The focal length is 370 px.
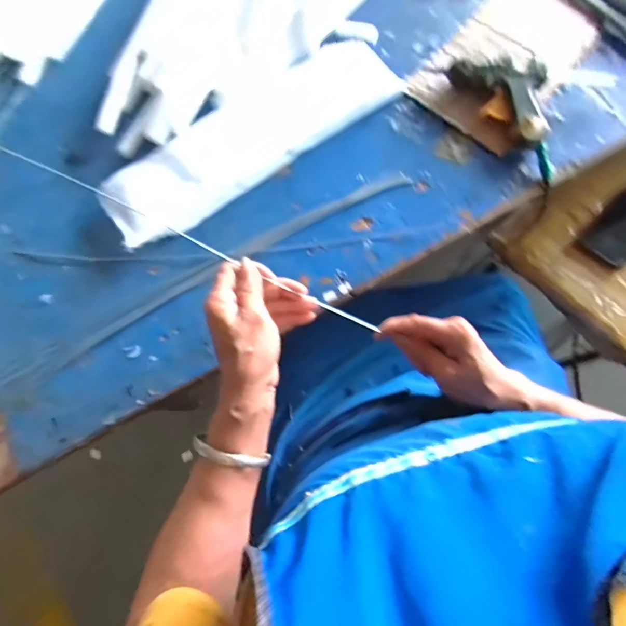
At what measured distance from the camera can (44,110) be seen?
1.554ft

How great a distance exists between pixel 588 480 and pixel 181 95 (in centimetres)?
52.3

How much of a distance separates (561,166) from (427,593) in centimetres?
45.5

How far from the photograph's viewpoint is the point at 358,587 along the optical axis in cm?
16.6

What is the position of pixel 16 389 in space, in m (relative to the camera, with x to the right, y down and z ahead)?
(-0.305, 0.079, 0.385)

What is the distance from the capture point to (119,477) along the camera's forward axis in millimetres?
1052

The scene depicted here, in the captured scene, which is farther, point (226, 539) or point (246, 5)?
point (246, 5)

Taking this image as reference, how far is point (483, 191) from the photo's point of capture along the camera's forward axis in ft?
1.398

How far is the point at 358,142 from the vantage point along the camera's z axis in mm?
448

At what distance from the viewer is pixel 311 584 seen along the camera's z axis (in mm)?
169

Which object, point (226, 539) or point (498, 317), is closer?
point (226, 539)

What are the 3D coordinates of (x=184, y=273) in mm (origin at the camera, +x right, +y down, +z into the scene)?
(-146, -44, 423)

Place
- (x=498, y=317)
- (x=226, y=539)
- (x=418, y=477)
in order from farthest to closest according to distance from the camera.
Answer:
(x=498, y=317)
(x=226, y=539)
(x=418, y=477)

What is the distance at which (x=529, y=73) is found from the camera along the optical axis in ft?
1.416

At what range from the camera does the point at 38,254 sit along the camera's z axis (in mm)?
423

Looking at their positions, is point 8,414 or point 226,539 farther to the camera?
point 8,414

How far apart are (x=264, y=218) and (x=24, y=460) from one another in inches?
13.50

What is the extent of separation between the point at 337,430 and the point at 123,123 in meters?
0.438

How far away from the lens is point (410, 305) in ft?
1.905

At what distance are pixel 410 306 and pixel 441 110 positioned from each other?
267 mm

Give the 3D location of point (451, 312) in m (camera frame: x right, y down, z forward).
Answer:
(0.204, 0.000, 0.551)

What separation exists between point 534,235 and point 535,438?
1.688ft

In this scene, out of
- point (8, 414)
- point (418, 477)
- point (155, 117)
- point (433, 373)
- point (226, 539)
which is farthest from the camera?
point (155, 117)
